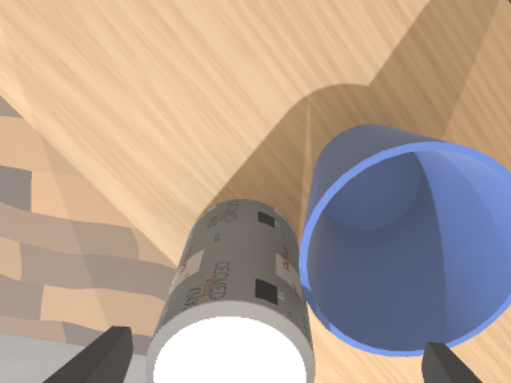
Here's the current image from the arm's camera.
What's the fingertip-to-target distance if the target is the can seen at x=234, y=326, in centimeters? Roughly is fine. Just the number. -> 7
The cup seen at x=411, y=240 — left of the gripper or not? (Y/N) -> N
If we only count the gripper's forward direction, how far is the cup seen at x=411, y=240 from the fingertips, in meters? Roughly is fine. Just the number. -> 0.16
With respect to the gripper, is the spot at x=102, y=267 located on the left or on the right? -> left
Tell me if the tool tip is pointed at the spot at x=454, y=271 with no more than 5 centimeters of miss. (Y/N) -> N
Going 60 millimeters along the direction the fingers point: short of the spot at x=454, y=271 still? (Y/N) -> Y
